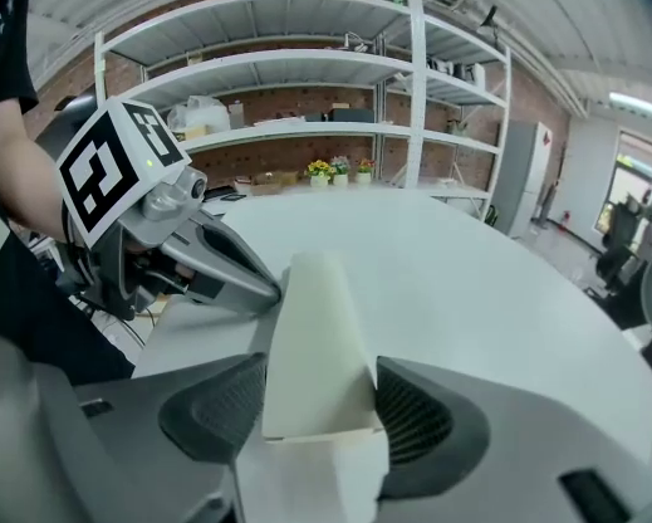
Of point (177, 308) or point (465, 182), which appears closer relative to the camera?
point (177, 308)

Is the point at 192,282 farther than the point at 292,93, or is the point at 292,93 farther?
the point at 292,93

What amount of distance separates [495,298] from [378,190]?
0.492 meters

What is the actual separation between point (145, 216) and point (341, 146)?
1.853 meters

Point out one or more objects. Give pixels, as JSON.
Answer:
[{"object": "table", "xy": [519, 288]}, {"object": "glasses case", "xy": [312, 326]}]

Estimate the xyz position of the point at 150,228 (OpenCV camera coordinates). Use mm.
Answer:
(-115, -23, 97)

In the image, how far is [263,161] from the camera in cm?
156.0

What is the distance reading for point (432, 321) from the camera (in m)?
0.171

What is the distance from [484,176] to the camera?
210.2 cm

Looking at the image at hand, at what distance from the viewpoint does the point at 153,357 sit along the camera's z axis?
128 mm

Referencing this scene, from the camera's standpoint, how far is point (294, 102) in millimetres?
1344

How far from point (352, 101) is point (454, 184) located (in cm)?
122.7

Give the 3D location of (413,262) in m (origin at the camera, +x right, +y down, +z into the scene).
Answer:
(0.124, 0.000, 0.256)

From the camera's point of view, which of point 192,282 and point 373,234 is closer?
point 192,282

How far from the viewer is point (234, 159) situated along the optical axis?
149.5 centimetres

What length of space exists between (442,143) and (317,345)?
253.6 centimetres

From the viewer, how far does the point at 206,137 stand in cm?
86.0

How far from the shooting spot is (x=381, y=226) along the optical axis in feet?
1.167
